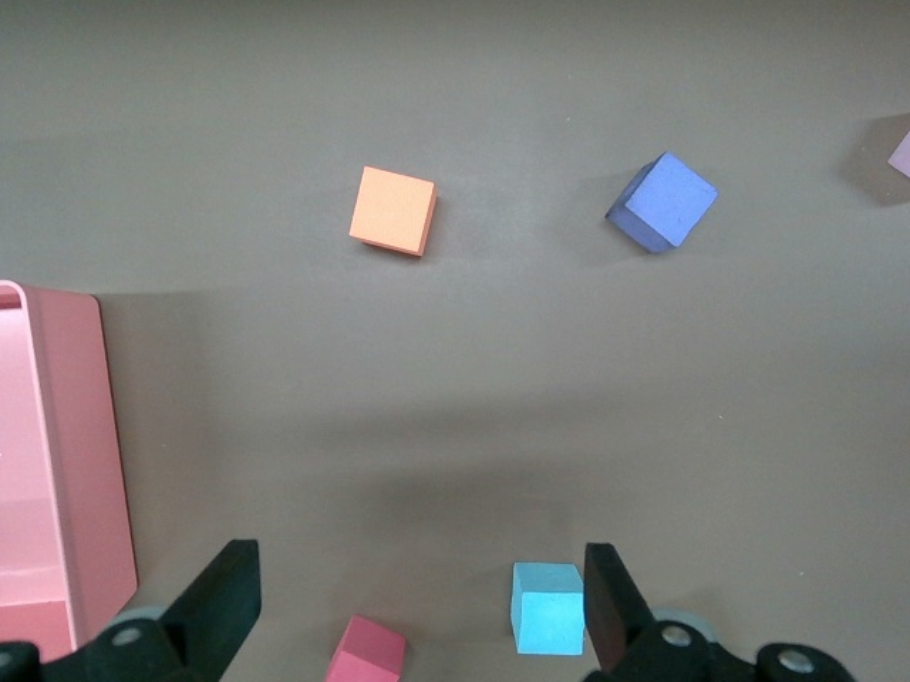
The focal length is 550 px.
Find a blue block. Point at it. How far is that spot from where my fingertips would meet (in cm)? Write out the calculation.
Where the fingertips would meet: pixel (424, 555), depth ~ 16.4 cm
Blue block: pixel (668, 198), depth ~ 45.6 cm
Ahead = object depth - fingertip depth = 45.6 - 16.4 = 29.2 cm
Right of the fingertips ~ 18.4 cm
Down from the fingertips ~ -18.6 cm
Distance = sqrt(ahead**2 + right**2 + down**2) = sqrt(29.2**2 + 18.4**2 + (-18.6)**2) = 39.2 cm
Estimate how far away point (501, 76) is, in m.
0.505
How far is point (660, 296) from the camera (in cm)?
52.7
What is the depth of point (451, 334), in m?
0.527
